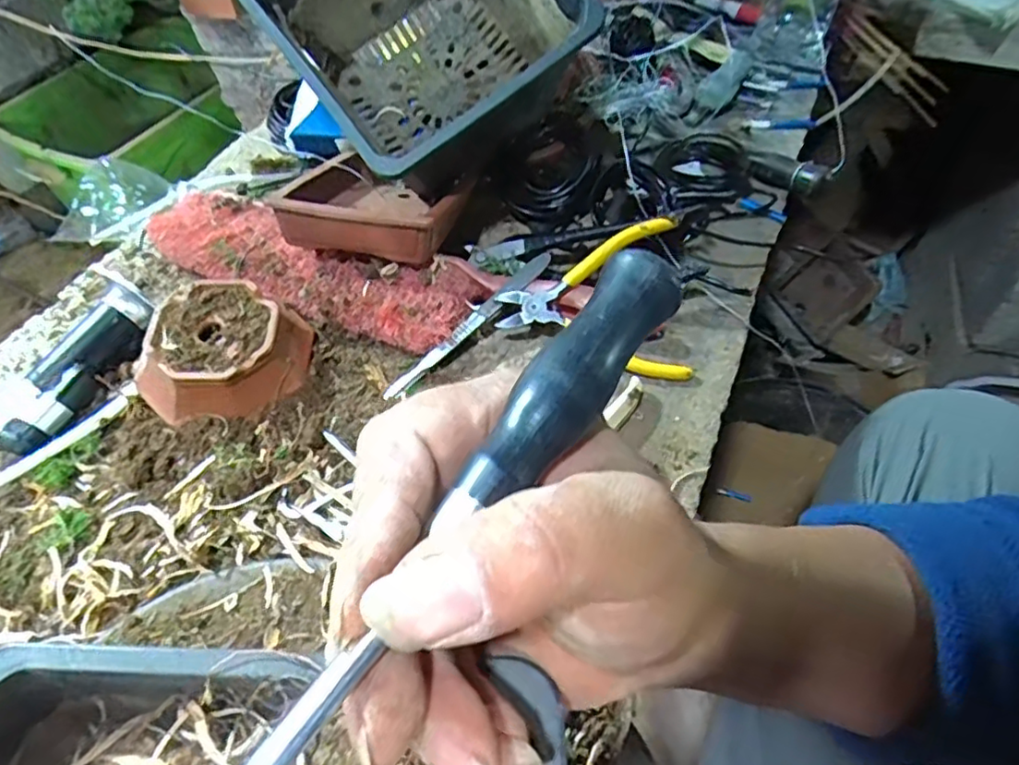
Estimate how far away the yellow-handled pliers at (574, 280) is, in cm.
41.6
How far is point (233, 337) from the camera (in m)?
0.39
